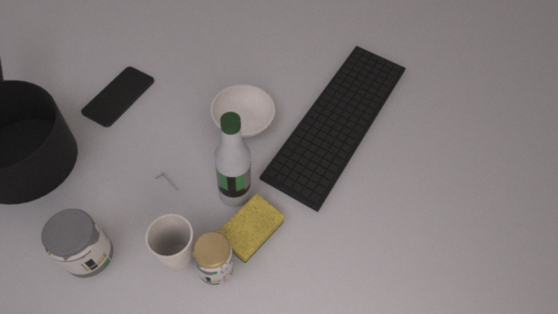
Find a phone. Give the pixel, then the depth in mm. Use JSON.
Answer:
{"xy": [118, 96], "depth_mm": 919}

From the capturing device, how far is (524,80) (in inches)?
40.50

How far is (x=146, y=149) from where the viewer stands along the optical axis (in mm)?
863

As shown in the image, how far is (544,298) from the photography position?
750mm

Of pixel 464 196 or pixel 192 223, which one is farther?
pixel 464 196

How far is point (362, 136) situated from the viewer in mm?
894

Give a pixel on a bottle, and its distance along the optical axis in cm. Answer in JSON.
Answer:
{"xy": [233, 162], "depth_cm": 68.1}

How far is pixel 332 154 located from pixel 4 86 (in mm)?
633

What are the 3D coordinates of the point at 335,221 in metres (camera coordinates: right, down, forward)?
(0.106, 0.120, 0.803)

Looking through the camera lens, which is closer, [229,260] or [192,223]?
[229,260]

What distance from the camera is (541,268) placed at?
77.8cm

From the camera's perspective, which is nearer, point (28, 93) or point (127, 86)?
point (28, 93)

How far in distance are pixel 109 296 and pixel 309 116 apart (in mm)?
509

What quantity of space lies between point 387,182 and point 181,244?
0.411 meters

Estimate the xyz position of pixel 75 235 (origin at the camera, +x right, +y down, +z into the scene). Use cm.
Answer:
(-30.5, 11.8, 64.5)

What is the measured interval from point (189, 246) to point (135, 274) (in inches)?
5.60

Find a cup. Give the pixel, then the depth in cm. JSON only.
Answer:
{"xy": [171, 241], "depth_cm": 74.1}

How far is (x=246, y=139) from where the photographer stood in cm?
89.0

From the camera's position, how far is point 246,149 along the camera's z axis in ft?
2.270

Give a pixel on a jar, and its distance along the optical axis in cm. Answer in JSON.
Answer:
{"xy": [77, 243], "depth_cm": 63.9}

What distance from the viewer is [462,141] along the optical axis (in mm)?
921
